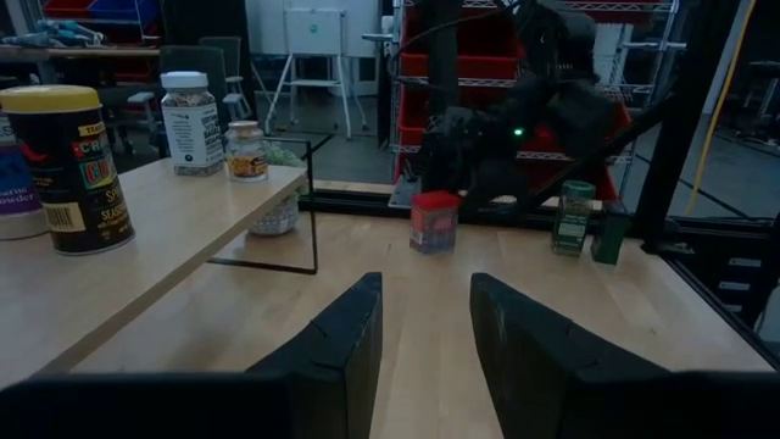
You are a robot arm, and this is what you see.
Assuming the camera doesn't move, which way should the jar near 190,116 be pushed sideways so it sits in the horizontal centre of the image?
right
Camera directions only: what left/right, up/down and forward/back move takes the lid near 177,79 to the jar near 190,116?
right 1.1 centimeters, down 3.6 centimeters and forward 0.7 centimeters
